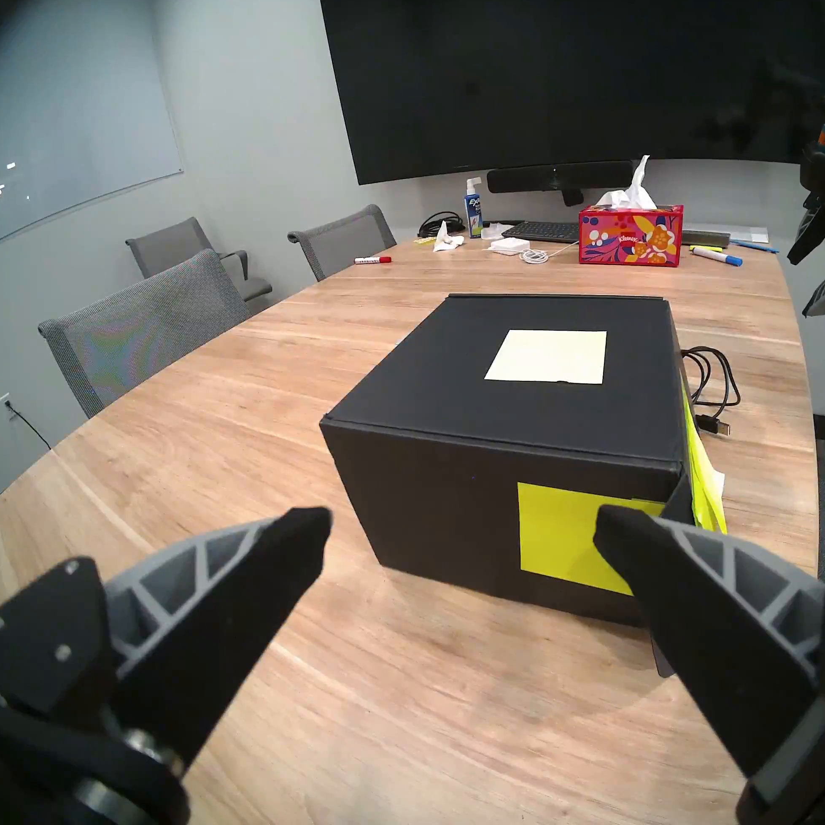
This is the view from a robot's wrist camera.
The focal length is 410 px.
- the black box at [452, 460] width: 21 cm
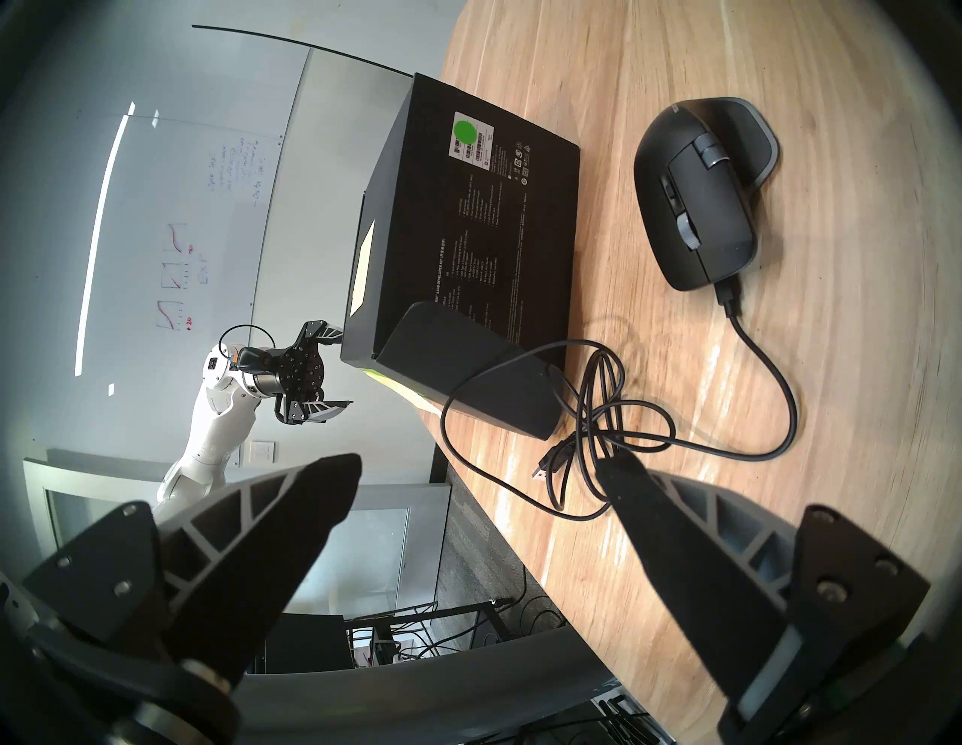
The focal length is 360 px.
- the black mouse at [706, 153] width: 6 cm
